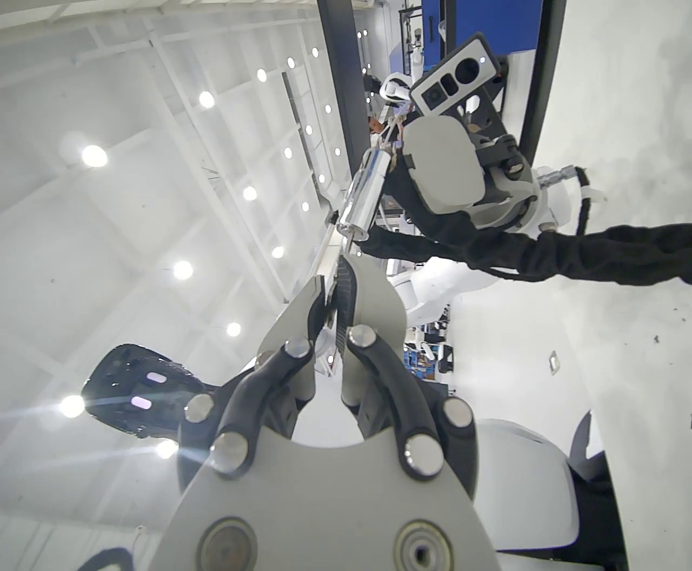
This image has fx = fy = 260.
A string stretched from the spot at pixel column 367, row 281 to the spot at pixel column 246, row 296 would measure 390 cm.
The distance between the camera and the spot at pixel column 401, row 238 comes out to 20 cm.
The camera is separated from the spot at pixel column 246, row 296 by 376 cm.
